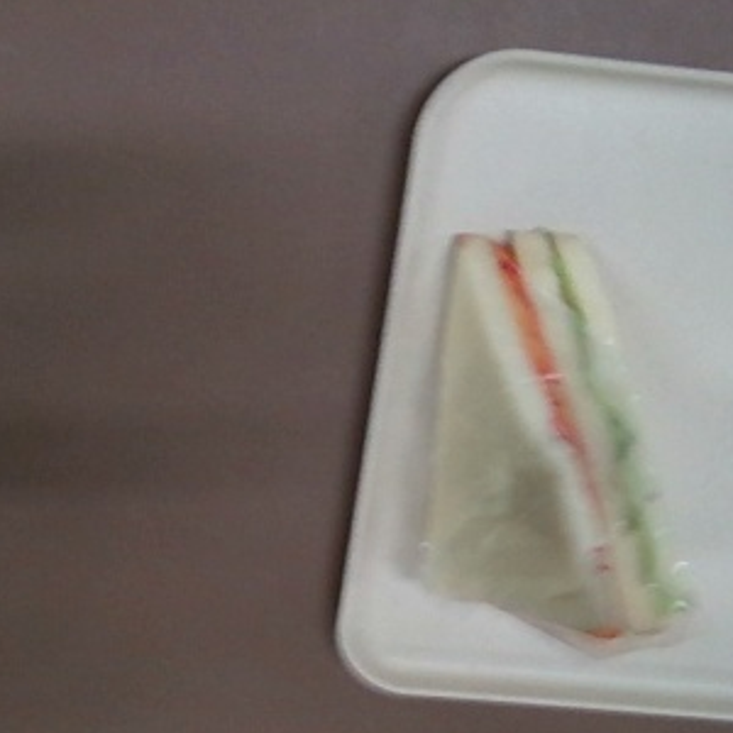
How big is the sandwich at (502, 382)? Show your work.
Actual size: about 17.0 cm
Endpoints: (465, 238), (570, 640)
Size in pixels = sqrt((570 - 465)^2 + (640 - 238)^2) = 415 px
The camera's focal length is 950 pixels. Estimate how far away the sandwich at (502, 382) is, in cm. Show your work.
Depth = focal length * actual size / size in pixels = 950 * 17.0 / 415 = 38.9 cm
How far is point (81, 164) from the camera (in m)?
0.346
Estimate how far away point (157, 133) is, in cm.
34.2
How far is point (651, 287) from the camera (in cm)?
35.9
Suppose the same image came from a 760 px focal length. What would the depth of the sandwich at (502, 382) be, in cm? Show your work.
Depth = focal length * actual size / size in pixels = 760 * 17.0 / 415 = 31.1 cm
